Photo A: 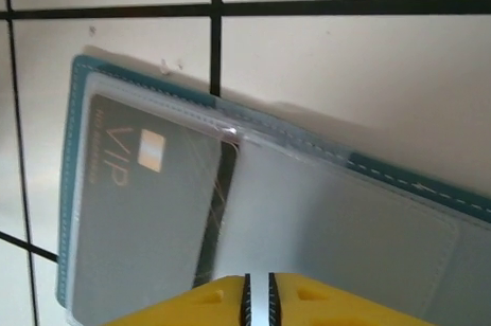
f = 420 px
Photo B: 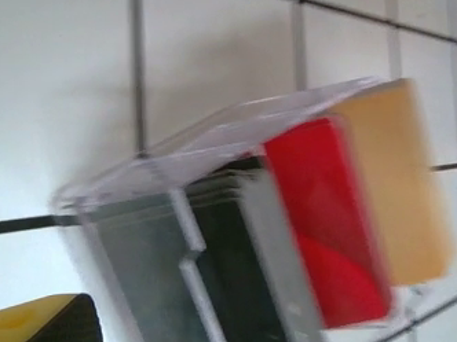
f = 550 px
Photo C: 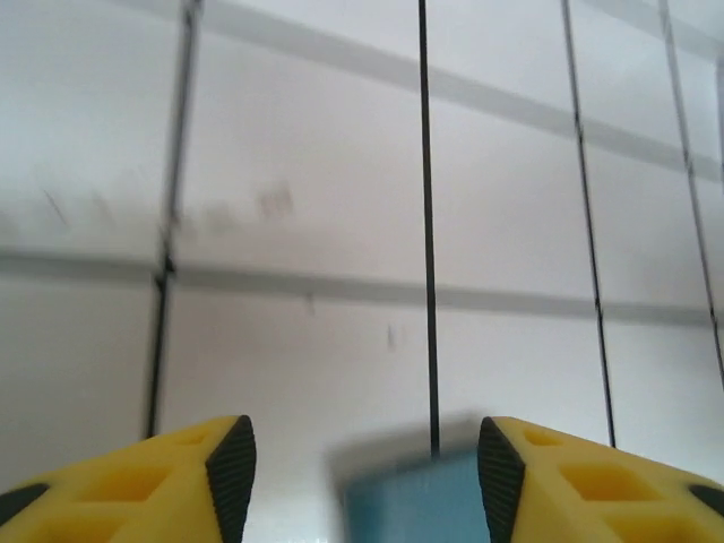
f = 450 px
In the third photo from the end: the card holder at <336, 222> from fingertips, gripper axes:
2 centimetres to the right; 1 centimetre up; 2 centimetres forward.
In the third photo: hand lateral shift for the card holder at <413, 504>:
2 centimetres to the right.
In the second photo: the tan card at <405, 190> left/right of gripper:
Right.
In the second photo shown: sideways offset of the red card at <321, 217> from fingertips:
1 centimetre to the right.
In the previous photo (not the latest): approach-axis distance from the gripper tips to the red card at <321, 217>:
10 centimetres.
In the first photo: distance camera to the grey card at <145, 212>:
14 centimetres.
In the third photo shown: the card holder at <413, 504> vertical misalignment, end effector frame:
7 centimetres down.
